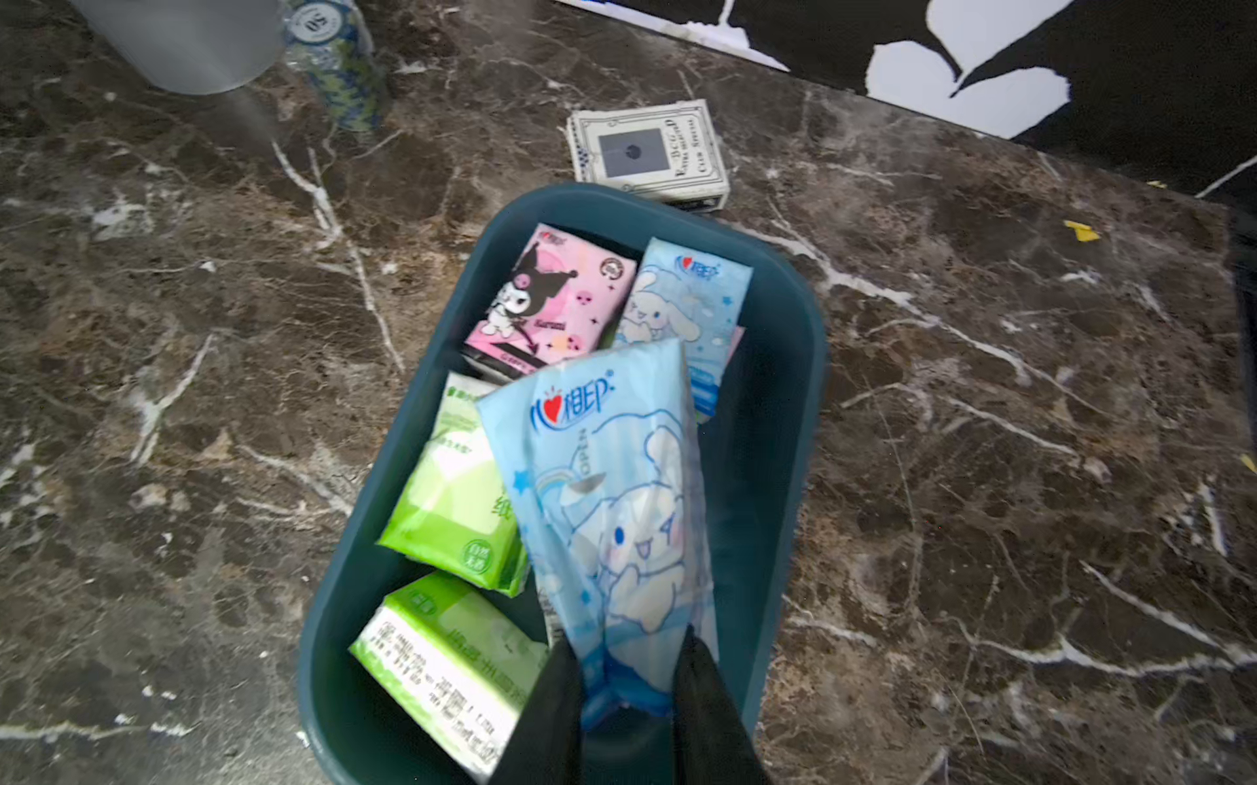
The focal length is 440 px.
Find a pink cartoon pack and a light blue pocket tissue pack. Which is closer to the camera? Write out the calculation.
Pink cartoon pack: at (560, 296), depth: about 20.2 cm
Light blue pocket tissue pack: at (591, 429), depth: about 9.9 cm
Depths: 9.9 < 20.2
Answer: light blue pocket tissue pack
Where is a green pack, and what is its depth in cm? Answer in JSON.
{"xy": [447, 655], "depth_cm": 16.8}
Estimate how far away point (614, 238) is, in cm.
22.1
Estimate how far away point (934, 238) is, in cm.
30.2
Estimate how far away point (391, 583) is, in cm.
18.7
